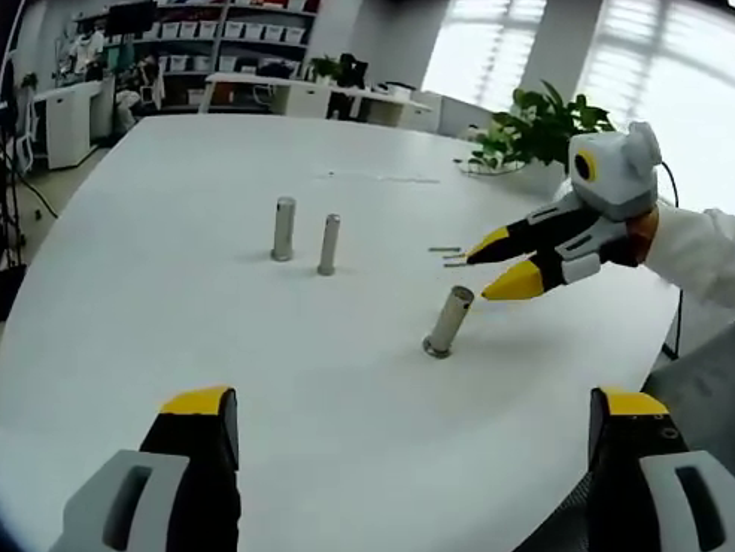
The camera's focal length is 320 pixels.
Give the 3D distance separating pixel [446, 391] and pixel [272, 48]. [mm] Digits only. 5295
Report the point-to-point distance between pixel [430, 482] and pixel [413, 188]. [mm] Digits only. 534
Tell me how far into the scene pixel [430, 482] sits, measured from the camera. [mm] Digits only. 170
